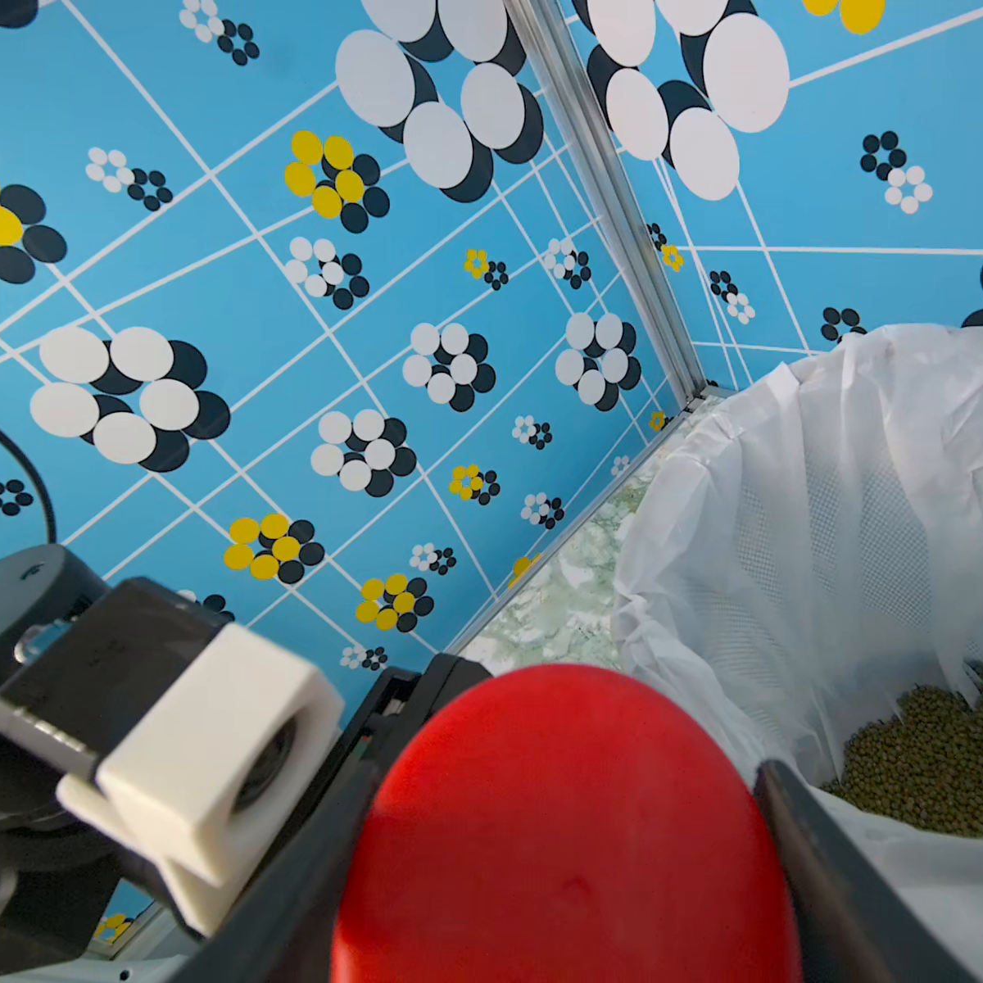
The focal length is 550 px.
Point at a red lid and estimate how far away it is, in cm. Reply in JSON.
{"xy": [567, 844], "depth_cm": 7.6}
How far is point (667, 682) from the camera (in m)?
0.22
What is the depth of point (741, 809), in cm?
8.2
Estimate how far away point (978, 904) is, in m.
0.15
